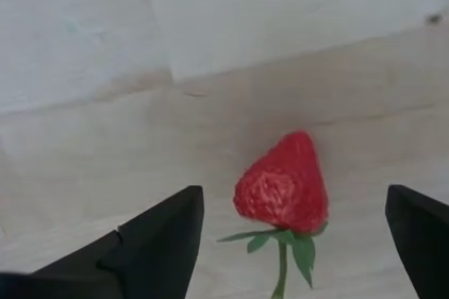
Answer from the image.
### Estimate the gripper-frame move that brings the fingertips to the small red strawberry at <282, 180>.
0.005 m to the left, 0.008 m up, 0.000 m forward

